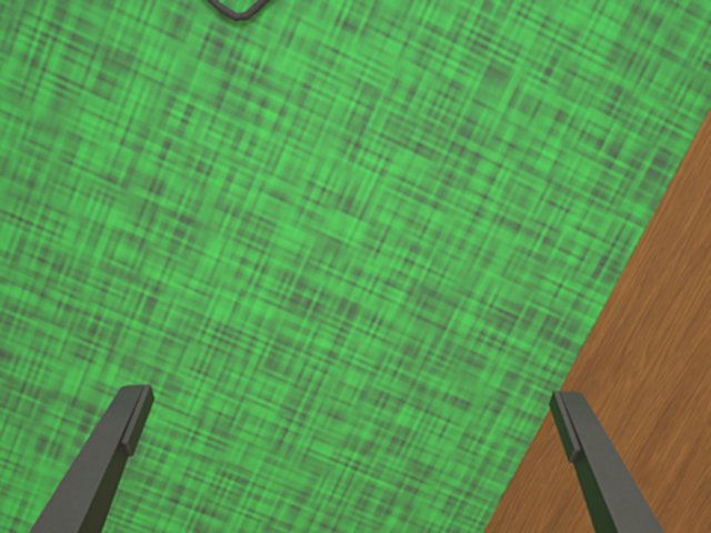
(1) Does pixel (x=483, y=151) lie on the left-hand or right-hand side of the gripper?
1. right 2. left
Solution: 1. right
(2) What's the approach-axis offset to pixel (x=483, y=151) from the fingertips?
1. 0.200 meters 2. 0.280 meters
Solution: 1. 0.200 meters
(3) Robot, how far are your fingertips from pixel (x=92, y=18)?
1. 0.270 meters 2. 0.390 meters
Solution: 1. 0.270 meters
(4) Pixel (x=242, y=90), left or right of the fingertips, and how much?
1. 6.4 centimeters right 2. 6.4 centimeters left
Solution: 2. 6.4 centimeters left
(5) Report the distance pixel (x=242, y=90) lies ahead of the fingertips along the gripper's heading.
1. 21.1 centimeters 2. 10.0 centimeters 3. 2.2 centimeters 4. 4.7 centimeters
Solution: 1. 21.1 centimeters
